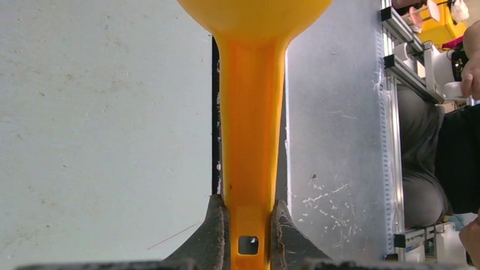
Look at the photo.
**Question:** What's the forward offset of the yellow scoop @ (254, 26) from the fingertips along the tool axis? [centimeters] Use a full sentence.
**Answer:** Along the gripper's pointing direction, the yellow scoop @ (254, 26) lies ahead of the fingertips by 1.3 cm.

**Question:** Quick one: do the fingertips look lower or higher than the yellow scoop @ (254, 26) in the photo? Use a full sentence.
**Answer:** The fingertips are lower in the photo.

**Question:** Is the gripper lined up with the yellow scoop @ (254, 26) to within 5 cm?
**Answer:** No.

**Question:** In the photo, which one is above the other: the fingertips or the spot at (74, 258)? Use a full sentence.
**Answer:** The fingertips appear above the spot at (74, 258) in the photo.

